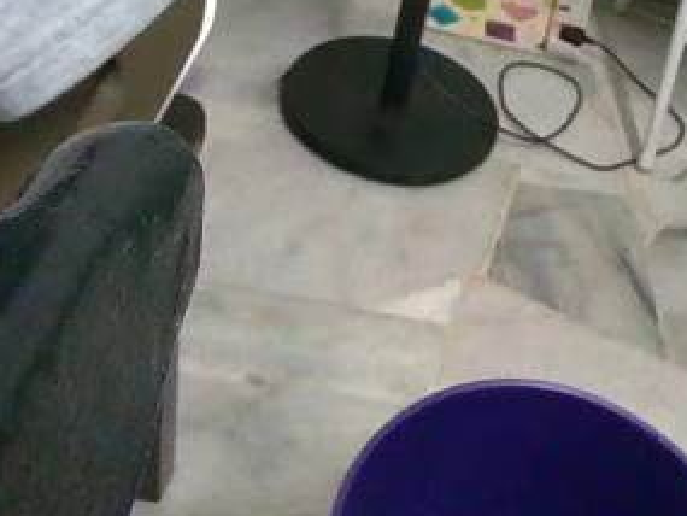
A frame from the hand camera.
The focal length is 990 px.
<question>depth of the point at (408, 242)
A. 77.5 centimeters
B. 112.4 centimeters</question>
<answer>B</answer>
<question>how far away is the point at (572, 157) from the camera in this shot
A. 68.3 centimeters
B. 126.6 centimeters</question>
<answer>B</answer>
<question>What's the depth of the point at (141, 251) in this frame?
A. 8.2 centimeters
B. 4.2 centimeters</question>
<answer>A</answer>
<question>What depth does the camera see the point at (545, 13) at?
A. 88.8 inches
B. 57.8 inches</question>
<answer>B</answer>
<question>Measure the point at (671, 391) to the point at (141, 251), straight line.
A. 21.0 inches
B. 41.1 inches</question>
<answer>B</answer>
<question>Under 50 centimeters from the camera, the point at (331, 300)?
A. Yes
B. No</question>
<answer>B</answer>
